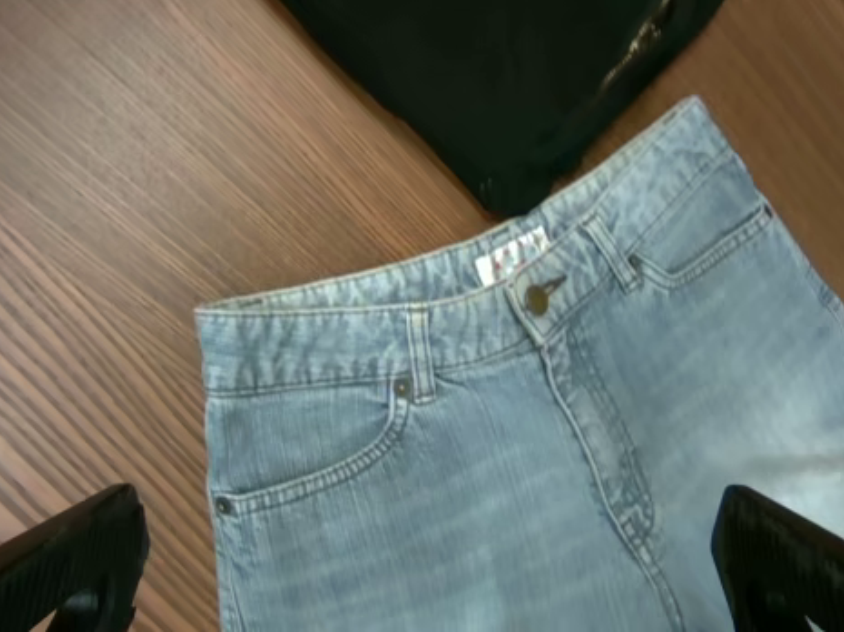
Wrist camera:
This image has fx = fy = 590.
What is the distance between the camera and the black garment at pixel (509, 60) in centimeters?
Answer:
30.8
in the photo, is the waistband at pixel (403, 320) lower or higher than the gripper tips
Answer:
Higher
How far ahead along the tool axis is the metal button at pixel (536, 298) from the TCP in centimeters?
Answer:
24.3
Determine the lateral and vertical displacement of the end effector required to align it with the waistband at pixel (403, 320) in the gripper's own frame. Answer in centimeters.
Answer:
1.6 left / 7.5 down
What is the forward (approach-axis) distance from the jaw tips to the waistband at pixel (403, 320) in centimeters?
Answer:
21.3
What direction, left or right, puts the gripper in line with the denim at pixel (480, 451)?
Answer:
right
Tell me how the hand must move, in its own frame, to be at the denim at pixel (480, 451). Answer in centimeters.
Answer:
2.6 right / 15.0 down / 19.5 forward
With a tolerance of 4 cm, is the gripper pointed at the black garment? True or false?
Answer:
False
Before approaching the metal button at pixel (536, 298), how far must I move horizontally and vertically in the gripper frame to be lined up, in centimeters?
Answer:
6.0 right / 7.6 down
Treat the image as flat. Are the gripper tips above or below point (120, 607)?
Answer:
Above
